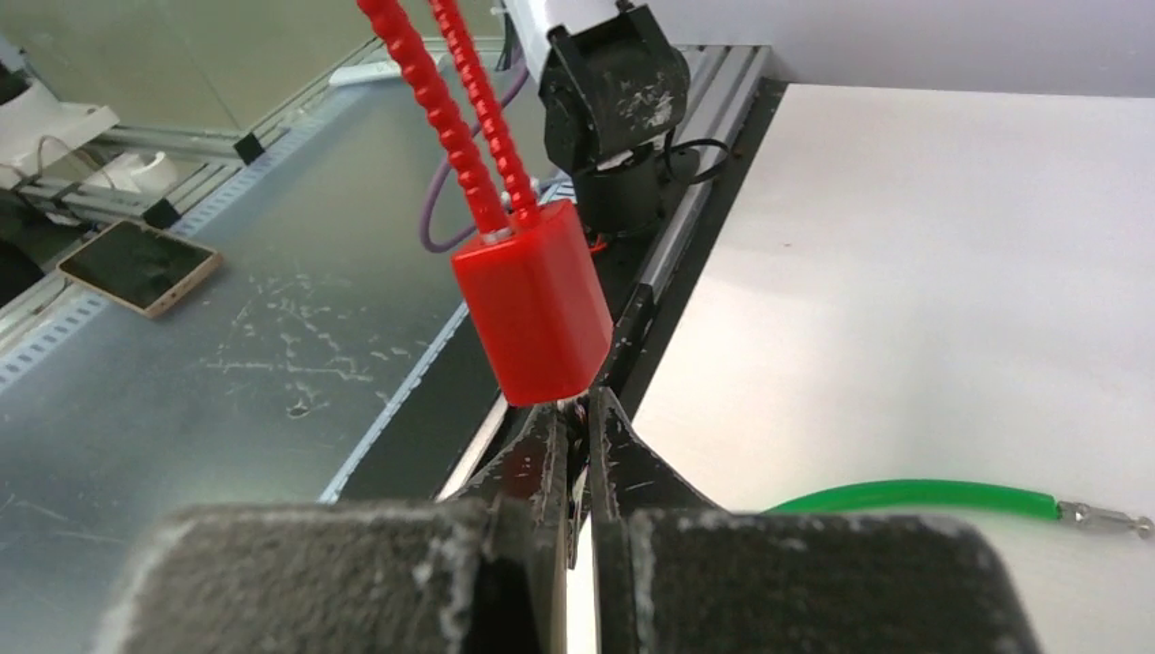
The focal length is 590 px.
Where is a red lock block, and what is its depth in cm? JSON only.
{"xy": [527, 275], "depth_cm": 9.4}
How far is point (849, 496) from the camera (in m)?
0.283
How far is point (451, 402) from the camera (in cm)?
37.0
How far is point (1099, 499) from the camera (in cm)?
26.7
